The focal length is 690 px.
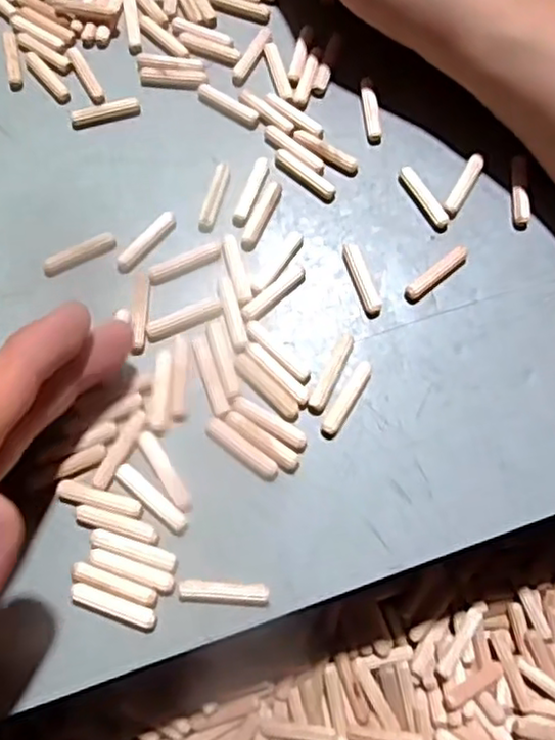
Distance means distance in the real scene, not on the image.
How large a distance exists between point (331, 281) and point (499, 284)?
0.208 ft

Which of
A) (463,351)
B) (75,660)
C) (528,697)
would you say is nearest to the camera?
(75,660)

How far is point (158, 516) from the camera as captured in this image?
0.239 metres

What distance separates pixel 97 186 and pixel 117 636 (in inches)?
6.61

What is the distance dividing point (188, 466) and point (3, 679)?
0.087 meters

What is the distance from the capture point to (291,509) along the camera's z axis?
0.797 ft

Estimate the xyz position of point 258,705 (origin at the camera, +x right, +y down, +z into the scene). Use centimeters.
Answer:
(-0.8, 13.2, 29.2)

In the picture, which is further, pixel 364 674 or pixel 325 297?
pixel 364 674

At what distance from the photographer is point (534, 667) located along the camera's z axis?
0.299m

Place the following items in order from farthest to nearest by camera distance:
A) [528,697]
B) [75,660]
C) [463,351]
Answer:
[528,697]
[463,351]
[75,660]

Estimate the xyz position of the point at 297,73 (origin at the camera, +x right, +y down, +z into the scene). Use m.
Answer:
(0.009, -0.127, 0.283)

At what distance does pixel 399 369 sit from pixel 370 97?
11.6 cm

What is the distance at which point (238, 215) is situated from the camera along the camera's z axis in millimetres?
266

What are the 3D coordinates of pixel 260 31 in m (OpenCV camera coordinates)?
(-0.007, -0.150, 0.289)

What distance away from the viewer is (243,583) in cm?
23.6

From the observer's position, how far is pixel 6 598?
23.4 centimetres

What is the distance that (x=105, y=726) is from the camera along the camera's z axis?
29.9 cm

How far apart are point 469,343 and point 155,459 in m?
0.121

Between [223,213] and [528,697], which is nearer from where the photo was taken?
[223,213]

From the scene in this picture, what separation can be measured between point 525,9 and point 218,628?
235 mm

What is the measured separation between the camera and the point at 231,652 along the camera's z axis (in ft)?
0.981

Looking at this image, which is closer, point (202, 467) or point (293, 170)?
point (202, 467)

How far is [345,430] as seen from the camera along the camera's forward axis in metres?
0.250
